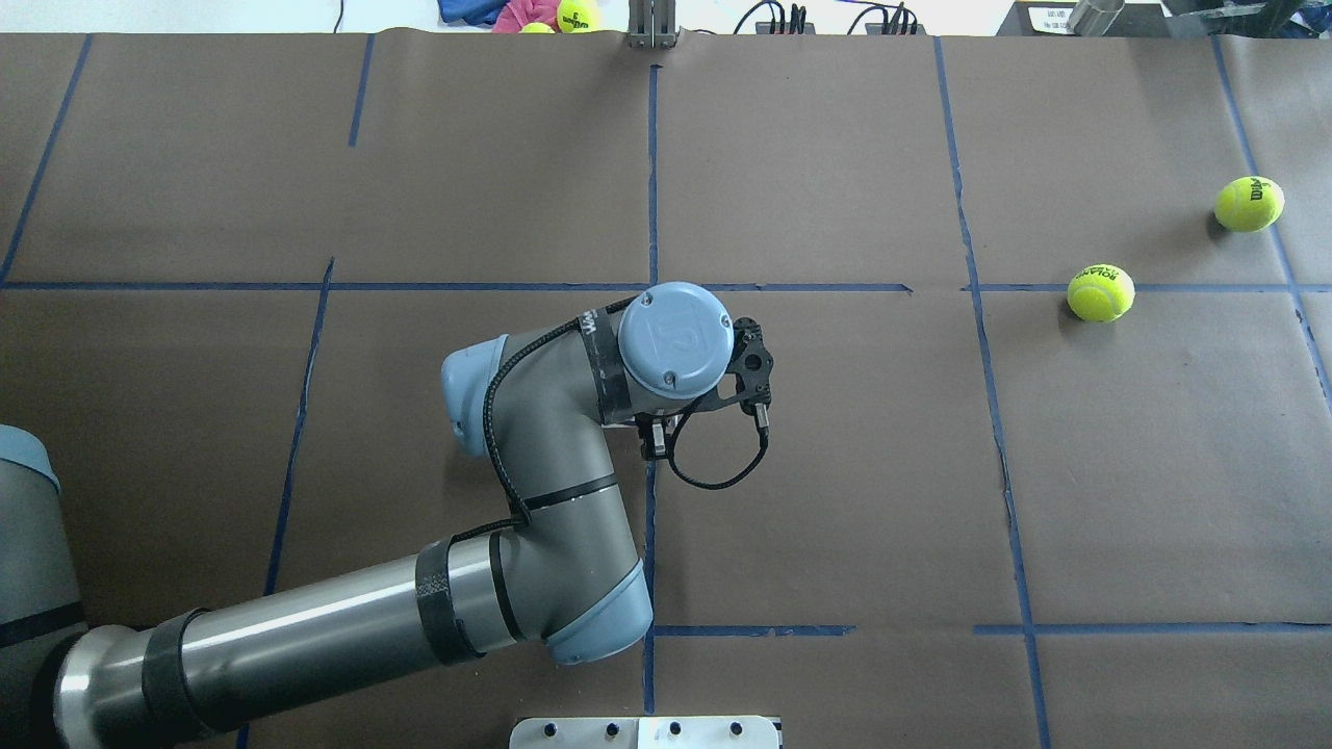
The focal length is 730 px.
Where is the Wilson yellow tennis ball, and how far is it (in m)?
(1246, 203), 0.890 m
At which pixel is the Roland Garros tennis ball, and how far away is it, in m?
(1097, 292), 0.836 m
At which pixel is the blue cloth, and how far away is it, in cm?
(454, 13), 117.4 cm
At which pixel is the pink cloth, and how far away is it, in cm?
(517, 14), 115.8 cm
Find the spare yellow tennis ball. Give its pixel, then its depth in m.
(573, 16), 1.121 m
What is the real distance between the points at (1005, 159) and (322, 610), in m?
0.95
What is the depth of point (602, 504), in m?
0.49
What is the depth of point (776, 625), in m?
0.76
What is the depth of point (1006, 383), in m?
0.85
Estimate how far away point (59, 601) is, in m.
0.48
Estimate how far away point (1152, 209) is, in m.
0.94
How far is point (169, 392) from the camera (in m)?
0.84
